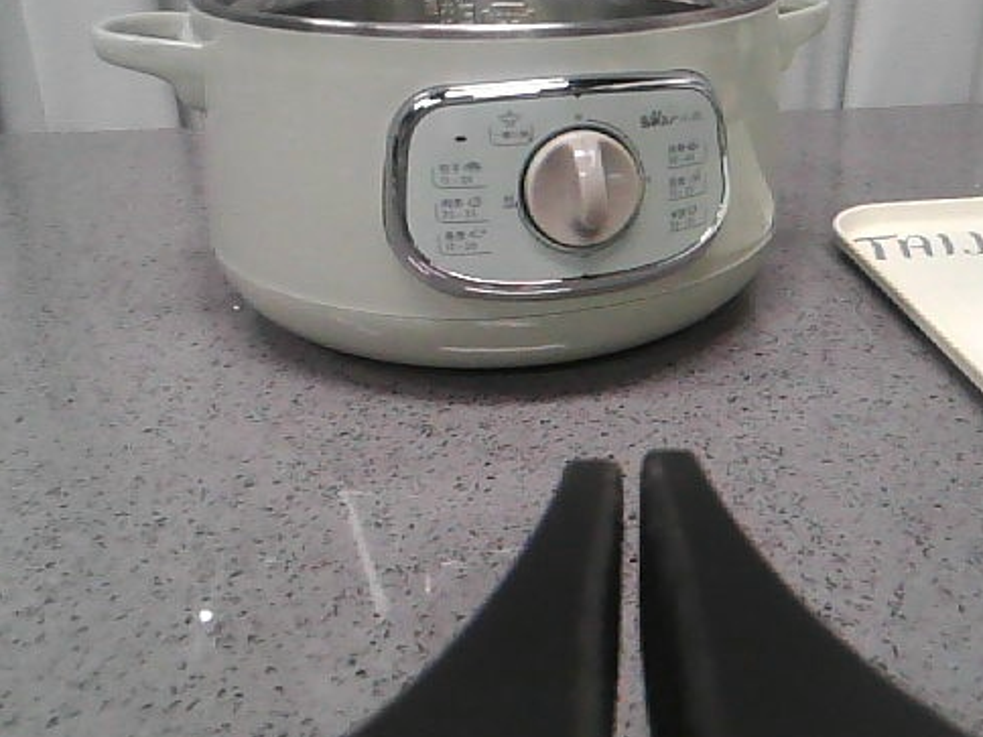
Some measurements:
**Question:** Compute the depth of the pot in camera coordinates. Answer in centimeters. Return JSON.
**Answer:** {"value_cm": 32.4}

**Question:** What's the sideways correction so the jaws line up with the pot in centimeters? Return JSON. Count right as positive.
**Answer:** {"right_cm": -4.1}

